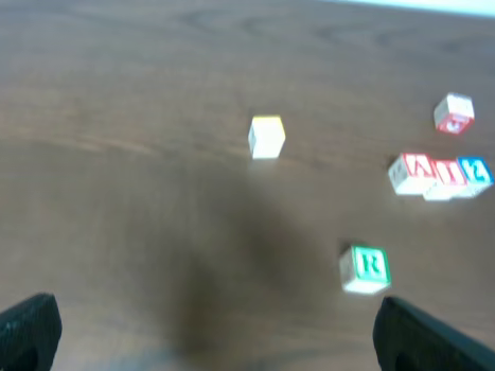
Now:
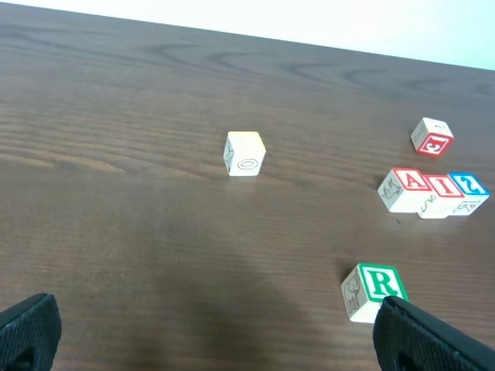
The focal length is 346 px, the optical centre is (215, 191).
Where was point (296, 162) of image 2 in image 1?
[315, 143]
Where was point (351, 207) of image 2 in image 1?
[360, 188]
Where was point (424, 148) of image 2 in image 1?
[444, 127]
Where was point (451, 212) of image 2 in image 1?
[454, 195]
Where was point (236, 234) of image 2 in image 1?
[256, 214]
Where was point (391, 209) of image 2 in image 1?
[397, 191]
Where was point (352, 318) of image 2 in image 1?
[345, 288]
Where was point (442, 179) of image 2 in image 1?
[449, 165]
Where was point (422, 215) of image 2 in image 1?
[426, 197]
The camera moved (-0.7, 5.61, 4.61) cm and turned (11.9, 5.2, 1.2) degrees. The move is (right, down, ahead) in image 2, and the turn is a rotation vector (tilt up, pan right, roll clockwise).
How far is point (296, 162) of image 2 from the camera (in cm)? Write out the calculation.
Same point in image 1: (315, 143)
Lens distortion: small
With the camera's turn undone = (315, 143) rotated by (-11.9, -5.2, -1.2) degrees = (281, 214)
Shift in y = 214 - 162 = 52 px
Pixels from centre = 214 - 191 = 23 px
Depth = (focal length · move down - pixels from centre · move ahead) / shift = (346 · 5.61 - 23 · 4.61) / 52 = (1941.06 - 106.03) / 52 = 1835.03 / 52 = 35.3 cm
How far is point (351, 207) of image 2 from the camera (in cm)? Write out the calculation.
Same point in image 1: (360, 188)
Lens distortion: small
With the camera's turn undone = (360, 188) rotated by (-11.9, -5.2, -1.2) degrees = (327, 257)
Shift in y = 257 - 207 = 50 px
Pixels from centre = 257 - 191 = 66 px
Depth = (focal length · move down - pixels from centre · move ahead) / shift = (346 · 5.61 - 66 · 4.61) / 50 = (1941.06 - 304.26) / 50 = 1636.8 / 50 = 32.7 cm
